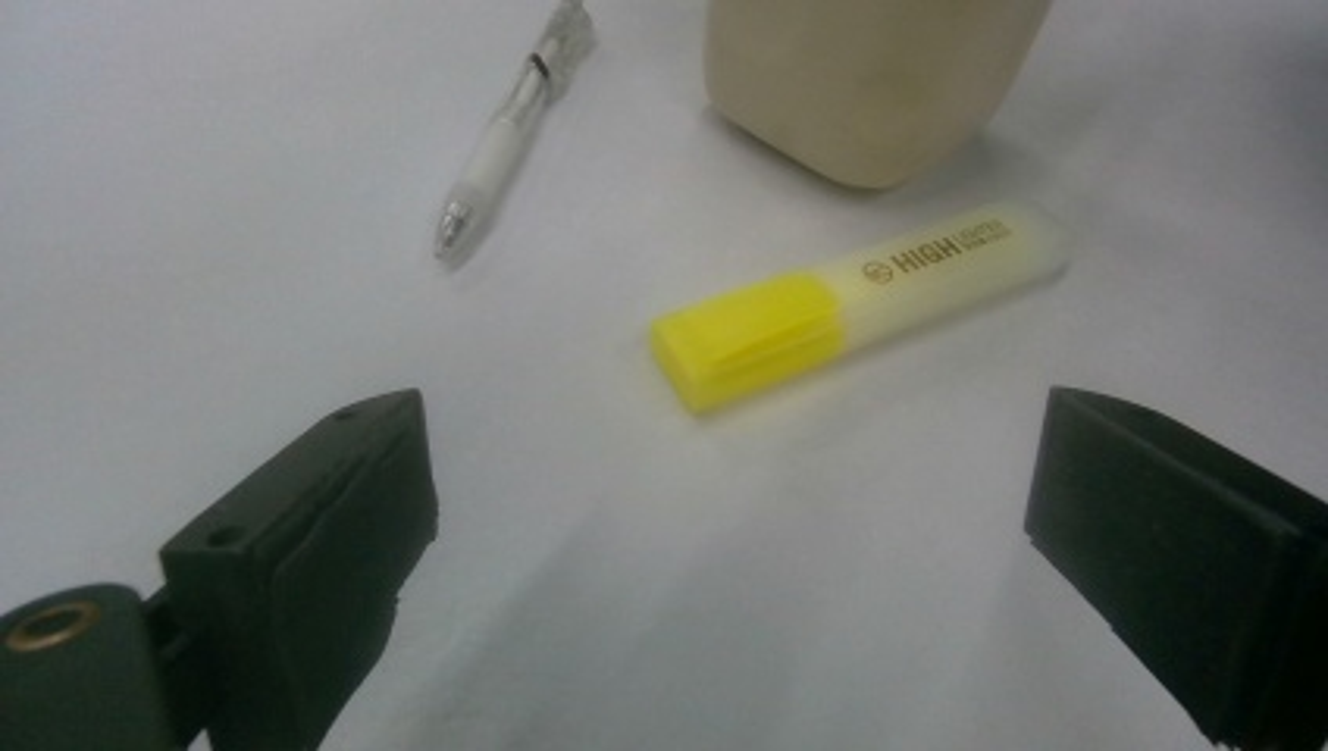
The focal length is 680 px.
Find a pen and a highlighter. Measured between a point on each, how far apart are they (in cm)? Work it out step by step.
Pen: pixel (568, 32), depth ≈ 25.0 cm
Highlighter: pixel (787, 323), depth ≈ 15.6 cm
Offset across the image ≈ 13.1 cm
Depth offset = 25.0 - 15.6 = 9.4 cm
Distance = √(offset across the image² + depth offset²) = √(13.1² + 9.4²) = 16.1 cm
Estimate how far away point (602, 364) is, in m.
0.164
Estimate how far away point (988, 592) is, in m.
0.134
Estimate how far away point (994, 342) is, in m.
0.175
